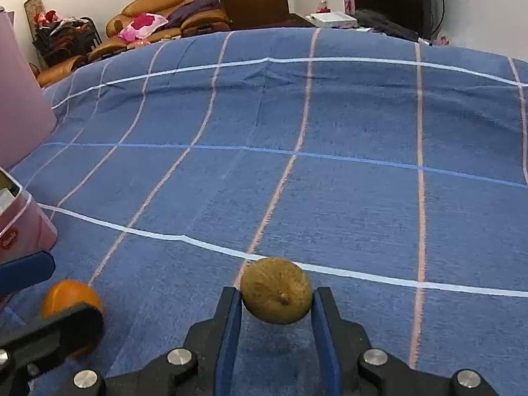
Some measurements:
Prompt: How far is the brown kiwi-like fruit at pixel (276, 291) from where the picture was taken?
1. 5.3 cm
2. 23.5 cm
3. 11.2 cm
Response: 3

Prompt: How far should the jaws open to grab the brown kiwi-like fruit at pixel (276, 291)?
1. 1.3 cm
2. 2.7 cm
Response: 2

